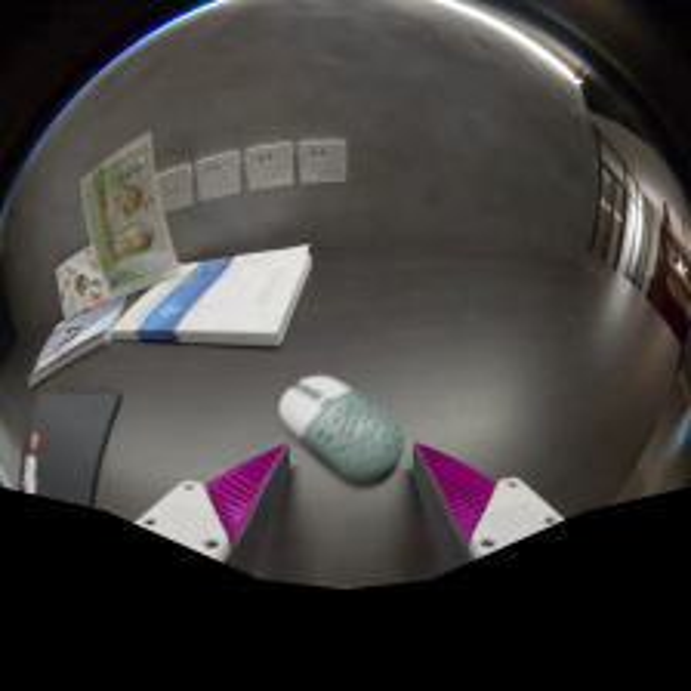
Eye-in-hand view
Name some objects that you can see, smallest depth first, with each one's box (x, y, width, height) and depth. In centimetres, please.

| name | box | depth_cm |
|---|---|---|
| green and white computer mouse | [278, 376, 126, 105] | 19.8 |
| white book | [114, 247, 198, 99] | 34.5 |
| white wall socket | [157, 163, 37, 50] | 38.6 |
| white wall socket | [194, 151, 47, 50] | 39.4 |
| white wall socket | [247, 142, 49, 49] | 40.6 |
| white wall socket | [299, 139, 50, 46] | 42.2 |

